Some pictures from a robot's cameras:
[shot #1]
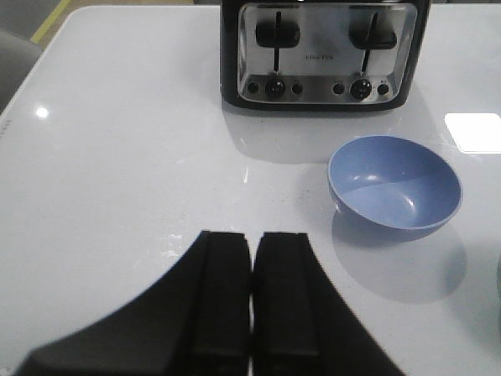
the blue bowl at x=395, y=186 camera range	19.1 inches
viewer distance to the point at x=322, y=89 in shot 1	21.7 inches
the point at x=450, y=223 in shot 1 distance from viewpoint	18.0 inches
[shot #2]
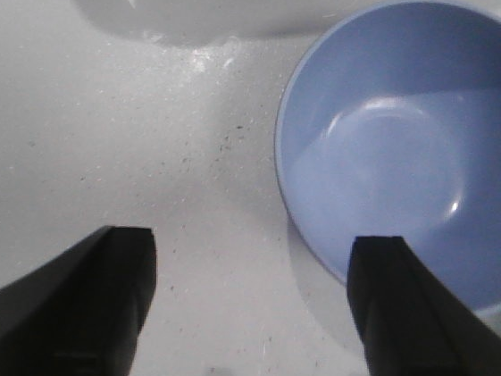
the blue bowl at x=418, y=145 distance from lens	9.6 inches
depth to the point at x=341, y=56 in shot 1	20.5 inches
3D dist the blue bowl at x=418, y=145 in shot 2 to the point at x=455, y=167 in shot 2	0.9 inches
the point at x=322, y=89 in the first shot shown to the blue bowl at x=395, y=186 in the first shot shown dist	6.4 inches
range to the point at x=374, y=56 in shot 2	8.6 inches
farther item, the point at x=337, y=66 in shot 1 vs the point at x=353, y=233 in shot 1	the point at x=337, y=66 in shot 1
